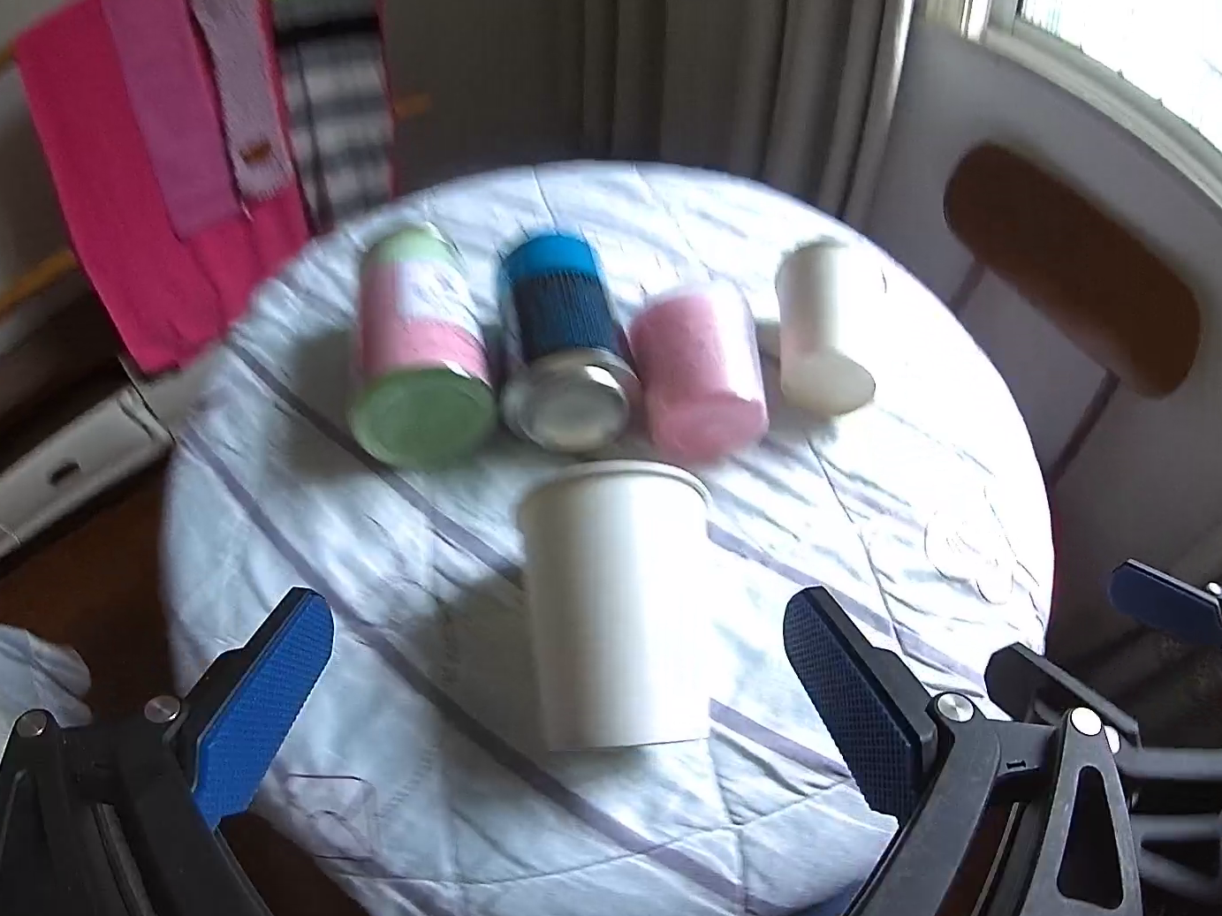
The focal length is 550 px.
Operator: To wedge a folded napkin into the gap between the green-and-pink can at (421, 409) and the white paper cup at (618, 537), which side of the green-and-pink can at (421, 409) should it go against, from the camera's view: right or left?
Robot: right
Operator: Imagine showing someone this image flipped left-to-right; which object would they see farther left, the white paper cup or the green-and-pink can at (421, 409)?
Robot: the white paper cup
